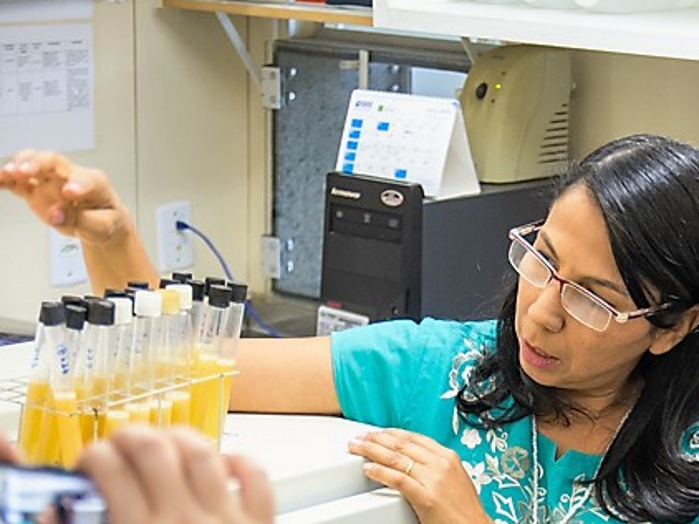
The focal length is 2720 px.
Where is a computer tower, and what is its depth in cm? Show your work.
Location: (421, 247)
Opposite edges: (322, 257), (544, 218)
Apparent size = √((544 − 322)² + (257 − 218)²) = 225 px
Physical size ≈ 30.7 cm
Depth = focal length × physical size / apparent size = 2720 × 30.7 / 225 = 371.1 cm
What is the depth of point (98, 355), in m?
2.487
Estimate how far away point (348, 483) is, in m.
2.562
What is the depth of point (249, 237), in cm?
424.1
